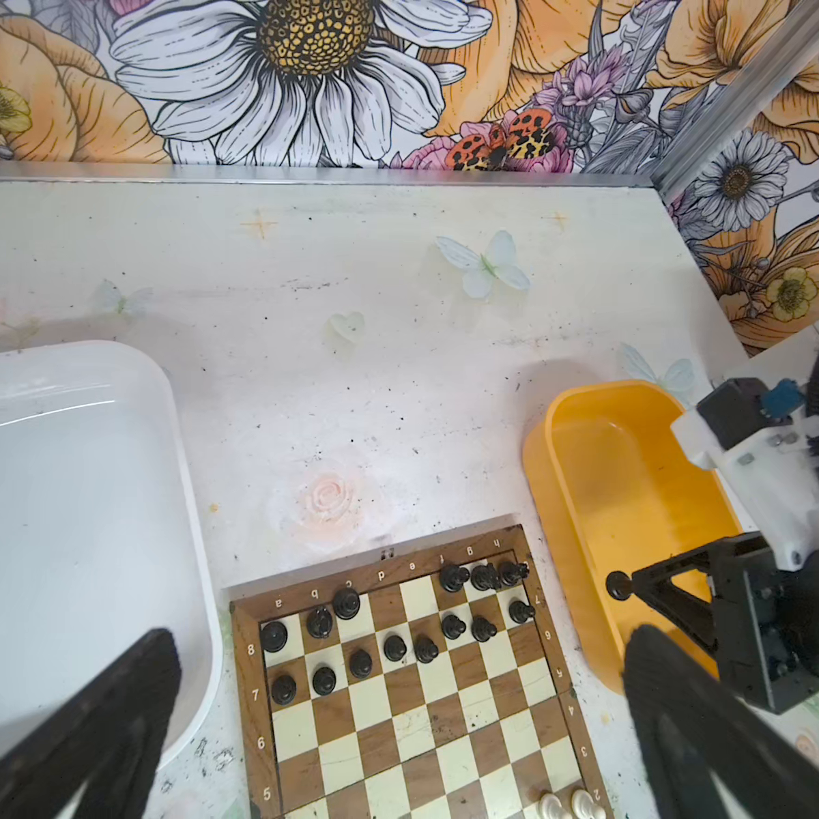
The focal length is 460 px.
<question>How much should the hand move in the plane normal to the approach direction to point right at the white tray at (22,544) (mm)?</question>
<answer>253 left, then 135 down</answer>
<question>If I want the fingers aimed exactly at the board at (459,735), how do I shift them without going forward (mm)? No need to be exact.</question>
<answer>41 right, then 257 down</answer>
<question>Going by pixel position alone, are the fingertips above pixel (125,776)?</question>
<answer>yes</answer>
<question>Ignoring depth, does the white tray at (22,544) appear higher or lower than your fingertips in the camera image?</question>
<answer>higher</answer>
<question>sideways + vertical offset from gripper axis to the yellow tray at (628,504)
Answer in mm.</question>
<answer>224 right, then 205 down</answer>
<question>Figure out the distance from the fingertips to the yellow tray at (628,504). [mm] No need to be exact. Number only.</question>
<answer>423</answer>
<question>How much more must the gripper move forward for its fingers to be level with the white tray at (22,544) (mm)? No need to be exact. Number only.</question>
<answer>175</answer>
